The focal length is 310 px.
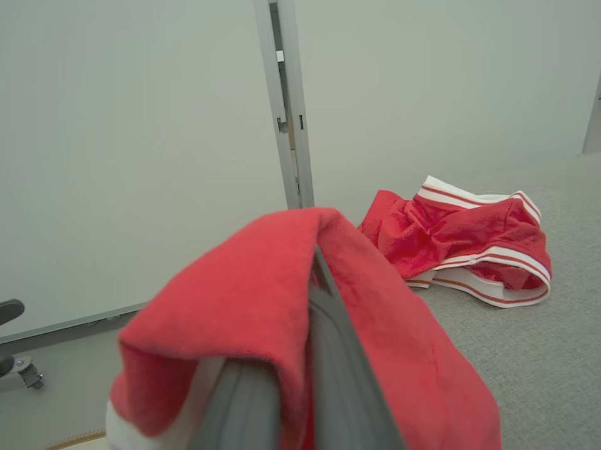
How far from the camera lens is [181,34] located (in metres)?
0.622

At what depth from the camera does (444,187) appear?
0.351m

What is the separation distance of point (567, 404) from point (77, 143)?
86.7 cm

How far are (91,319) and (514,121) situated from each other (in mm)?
1340

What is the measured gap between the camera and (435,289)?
13.47 inches

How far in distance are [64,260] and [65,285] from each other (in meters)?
0.078

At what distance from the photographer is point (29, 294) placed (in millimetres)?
746

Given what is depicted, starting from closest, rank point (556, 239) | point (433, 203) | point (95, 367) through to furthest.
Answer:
point (433, 203), point (556, 239), point (95, 367)

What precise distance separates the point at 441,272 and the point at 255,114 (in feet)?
1.846

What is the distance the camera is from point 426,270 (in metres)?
0.328

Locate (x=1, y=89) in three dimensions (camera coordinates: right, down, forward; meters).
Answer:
(-0.607, -0.278, 0.567)

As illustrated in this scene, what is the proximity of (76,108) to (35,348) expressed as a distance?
27.87 inches

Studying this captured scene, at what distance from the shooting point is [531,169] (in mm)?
588

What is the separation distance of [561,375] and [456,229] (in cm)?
14.5

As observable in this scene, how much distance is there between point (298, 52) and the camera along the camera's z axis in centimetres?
69.6

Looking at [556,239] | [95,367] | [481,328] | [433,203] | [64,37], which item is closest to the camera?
[481,328]

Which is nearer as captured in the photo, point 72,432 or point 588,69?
point 72,432

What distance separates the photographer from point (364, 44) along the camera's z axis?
0.724 metres

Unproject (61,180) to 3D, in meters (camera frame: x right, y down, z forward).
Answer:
(-0.549, -0.101, 0.666)

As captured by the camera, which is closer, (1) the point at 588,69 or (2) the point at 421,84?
(2) the point at 421,84

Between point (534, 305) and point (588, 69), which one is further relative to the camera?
point (588, 69)

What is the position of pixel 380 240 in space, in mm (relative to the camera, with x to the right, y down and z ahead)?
(89, 17, 347)

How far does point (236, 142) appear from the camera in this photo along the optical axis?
2.425 ft
